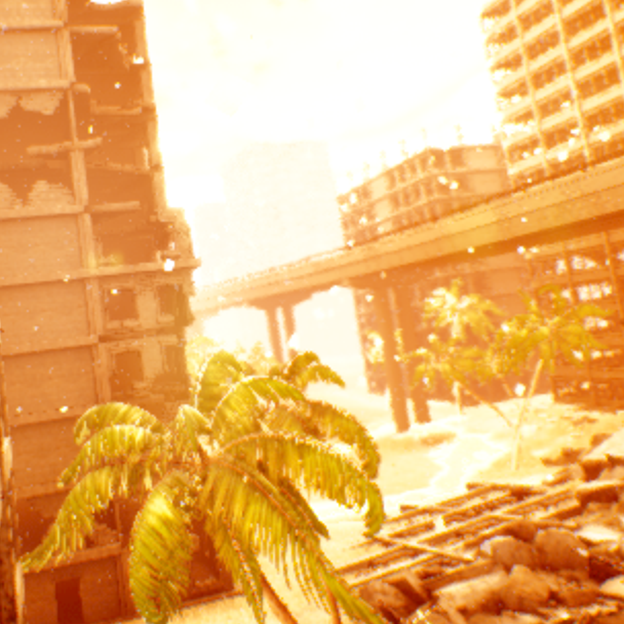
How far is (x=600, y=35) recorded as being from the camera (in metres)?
60.9

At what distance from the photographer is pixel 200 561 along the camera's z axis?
35.6m

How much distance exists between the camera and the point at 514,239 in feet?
177

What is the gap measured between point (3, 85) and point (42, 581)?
22593 mm

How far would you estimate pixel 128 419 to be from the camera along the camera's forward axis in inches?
671

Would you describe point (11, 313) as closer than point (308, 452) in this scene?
No

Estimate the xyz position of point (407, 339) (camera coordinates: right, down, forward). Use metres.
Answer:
(9.93, 2.76, 77.82)

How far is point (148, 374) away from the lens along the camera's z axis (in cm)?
3052

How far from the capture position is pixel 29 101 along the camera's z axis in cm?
2893

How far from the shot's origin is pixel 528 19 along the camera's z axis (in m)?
70.5

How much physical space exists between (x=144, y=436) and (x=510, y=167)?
211 ft

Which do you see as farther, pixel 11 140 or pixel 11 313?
pixel 11 140

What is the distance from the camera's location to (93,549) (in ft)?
94.2

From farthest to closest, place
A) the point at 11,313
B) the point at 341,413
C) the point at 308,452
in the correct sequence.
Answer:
1. the point at 11,313
2. the point at 341,413
3. the point at 308,452

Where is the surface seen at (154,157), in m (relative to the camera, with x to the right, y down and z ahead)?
(-9.11, -8.93, 36.04)

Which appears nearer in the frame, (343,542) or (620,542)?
(620,542)

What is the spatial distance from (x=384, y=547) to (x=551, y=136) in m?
51.6

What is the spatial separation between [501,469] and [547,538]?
30.4 meters

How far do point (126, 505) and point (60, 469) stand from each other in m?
8.03

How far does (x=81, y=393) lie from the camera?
29.2 meters

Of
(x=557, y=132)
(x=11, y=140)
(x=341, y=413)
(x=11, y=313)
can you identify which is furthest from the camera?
(x=557, y=132)

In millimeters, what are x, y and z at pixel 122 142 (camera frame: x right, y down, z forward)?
(-12071, -10729, 39237)

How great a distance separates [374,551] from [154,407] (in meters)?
14.8
